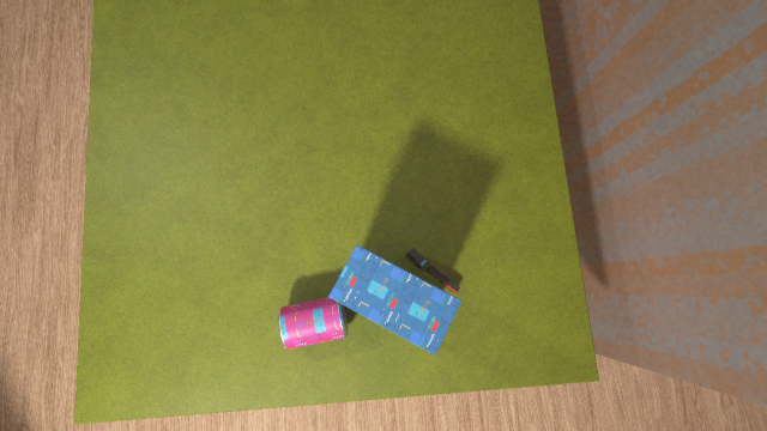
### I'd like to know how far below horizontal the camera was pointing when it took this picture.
80 degrees

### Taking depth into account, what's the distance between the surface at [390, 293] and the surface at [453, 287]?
23.6 cm

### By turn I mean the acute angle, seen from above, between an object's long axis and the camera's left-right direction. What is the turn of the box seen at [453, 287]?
39 degrees

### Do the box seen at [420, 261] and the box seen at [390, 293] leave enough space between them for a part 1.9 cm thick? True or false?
true

